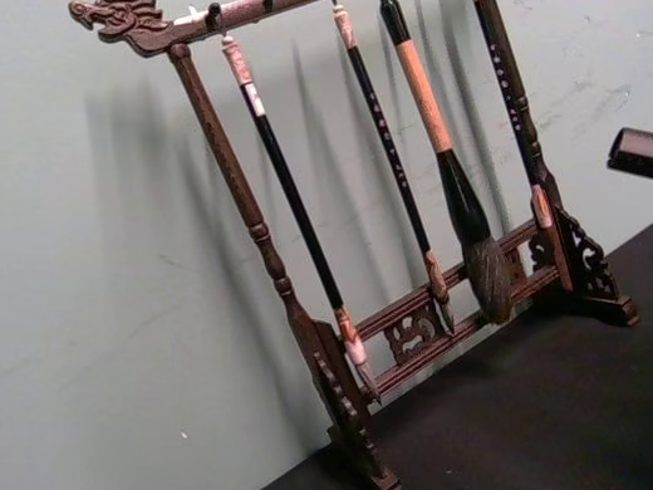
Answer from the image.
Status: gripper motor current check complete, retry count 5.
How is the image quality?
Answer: Slightly soft and grainy, with soft shadows on the wall
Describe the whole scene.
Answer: A dark carved wooden rack stands on a black surface in front of a pale grey-green wall, and the view is tilted. Several brushes with dark handles hang from it, including one much thicker than the others. Part of a dark object pokes in at the right edge.
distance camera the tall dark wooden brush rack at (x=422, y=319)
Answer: 434 mm
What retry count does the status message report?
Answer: The status message reports a retry count of 5.
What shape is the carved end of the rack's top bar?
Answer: It is carved in the shape of a dragon's head.
